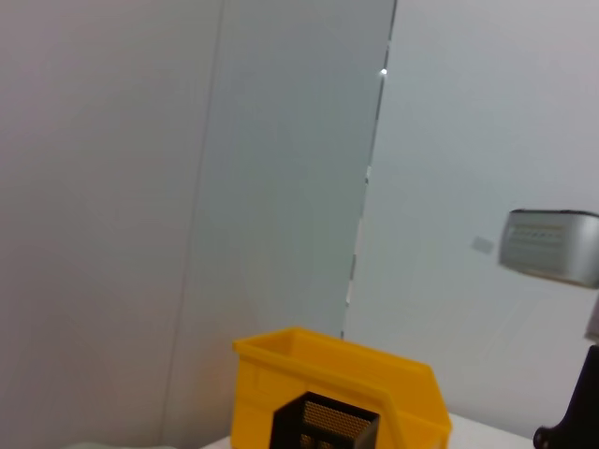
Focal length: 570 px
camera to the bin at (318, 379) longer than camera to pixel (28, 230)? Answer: yes
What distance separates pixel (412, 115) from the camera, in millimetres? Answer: 919
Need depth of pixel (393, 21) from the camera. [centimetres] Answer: 92.9
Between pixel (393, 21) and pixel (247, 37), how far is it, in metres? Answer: 0.375
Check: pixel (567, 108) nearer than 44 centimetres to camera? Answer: no
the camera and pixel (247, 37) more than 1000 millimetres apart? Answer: no
